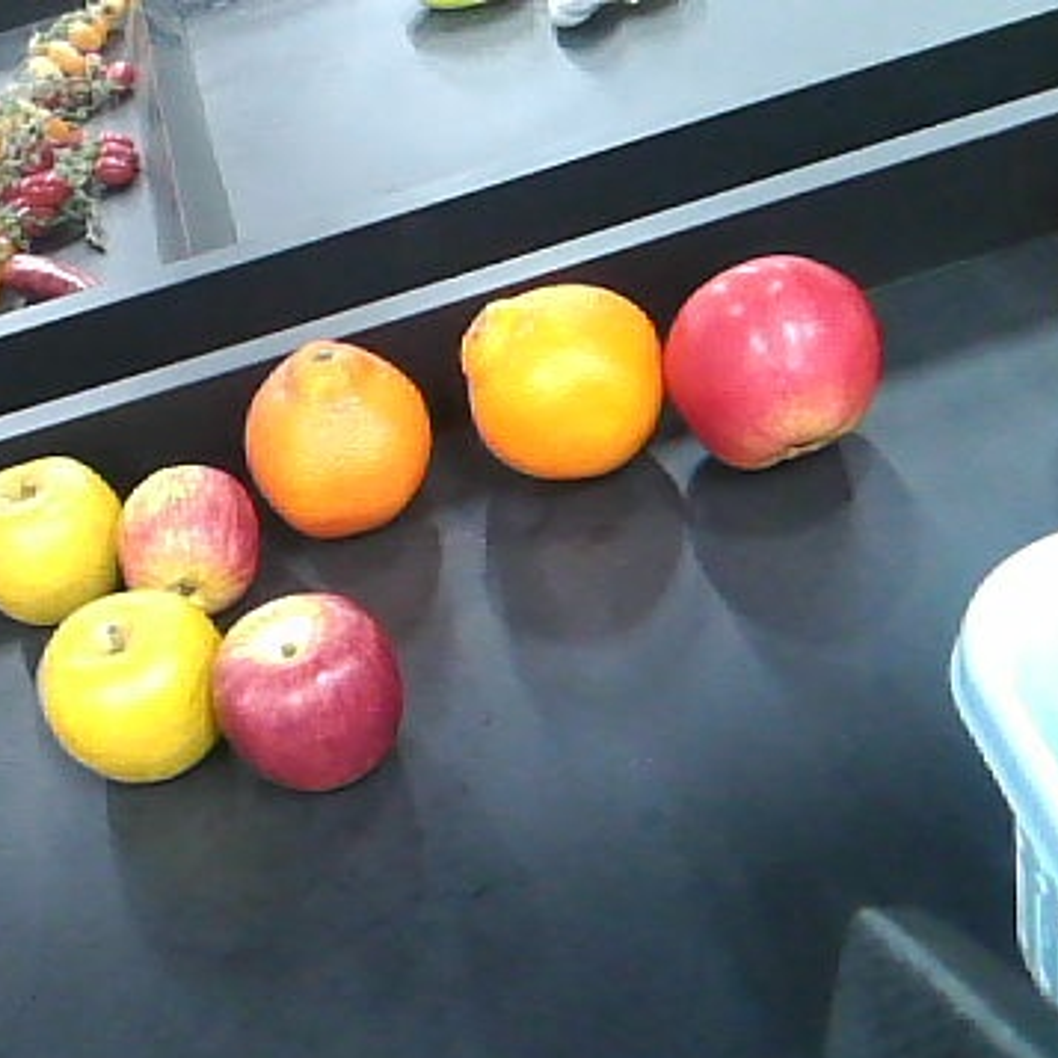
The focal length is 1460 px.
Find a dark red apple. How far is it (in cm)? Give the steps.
Location: (774, 348)
Edge pixels: (729, 268), (818, 446)
Span in pixels = sqrt((818 - 729)^2 + (446 - 268)^2) = 199 px
True span: about 8.9 cm
Depth = focal length * true span / span in pixels = 1460 * 8.9 / 199 = 65.3 cm
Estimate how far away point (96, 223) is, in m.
1.051
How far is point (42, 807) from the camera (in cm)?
64.5
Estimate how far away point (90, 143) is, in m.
1.103
